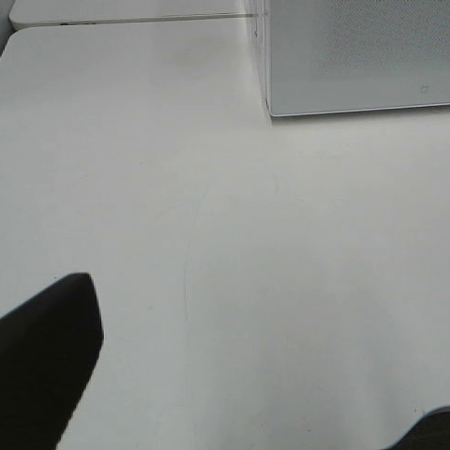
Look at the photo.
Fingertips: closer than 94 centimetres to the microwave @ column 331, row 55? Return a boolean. True
